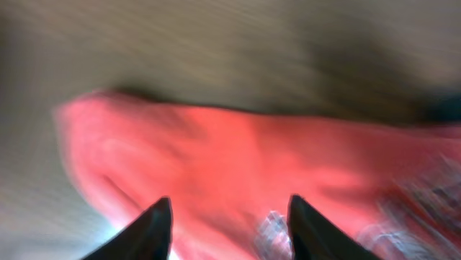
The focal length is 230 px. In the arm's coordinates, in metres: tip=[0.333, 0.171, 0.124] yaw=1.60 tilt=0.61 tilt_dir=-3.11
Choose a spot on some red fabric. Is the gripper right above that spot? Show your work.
Red fabric: at (227, 159)
Going straight down, the gripper lands at: (229, 190)
Gap right in the image ~ -0.002 m
Gap up in the image ~ 0.028 m
Image right, in the arm's axes = (cos(yaw), sin(yaw)) = (cos(1.60), sin(1.60)) = (-0.029, 1.000)
Image up, in the arm's axes = (-sin(yaw), cos(yaw)) = (-1.000, -0.029)
Move = gap right * image right + gap up * image up = -0.002 * (-0.029, 1.000) + 0.028 * (-1.000, -0.029) = (-0.028, -0.003) m
Target = tip + move = (0.333, 0.171) + (-0.028, -0.003) = (0.305, 0.168) m
Distance to move = sqrt((-0.028)**2 + (-0.003)**2) = 0.028 m
Lined up (within 0.02 m)? 0.028 >= 0.02, so no
